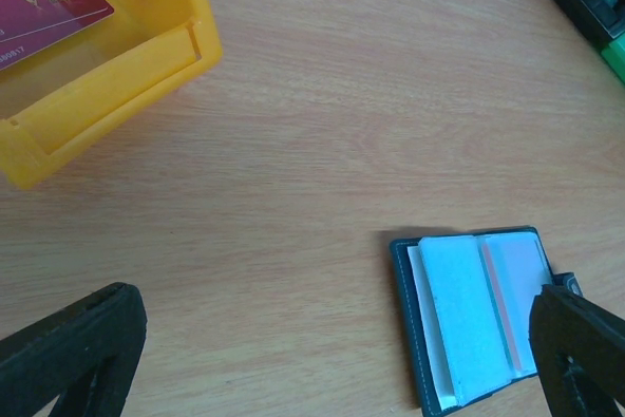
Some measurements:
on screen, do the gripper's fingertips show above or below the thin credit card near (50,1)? Below
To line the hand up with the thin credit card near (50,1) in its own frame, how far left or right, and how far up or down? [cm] Left: 16 cm, then up: 5 cm
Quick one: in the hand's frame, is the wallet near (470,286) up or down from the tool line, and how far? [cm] Down: 12 cm
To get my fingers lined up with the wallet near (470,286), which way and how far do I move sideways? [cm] Right: 9 cm
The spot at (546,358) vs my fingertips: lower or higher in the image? Lower
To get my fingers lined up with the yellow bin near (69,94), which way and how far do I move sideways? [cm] Left: 12 cm
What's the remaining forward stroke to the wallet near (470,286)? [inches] Approx. 5 in
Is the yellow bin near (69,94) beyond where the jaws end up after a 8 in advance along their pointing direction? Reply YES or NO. NO
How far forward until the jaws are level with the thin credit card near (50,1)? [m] Approx. 0.16 m
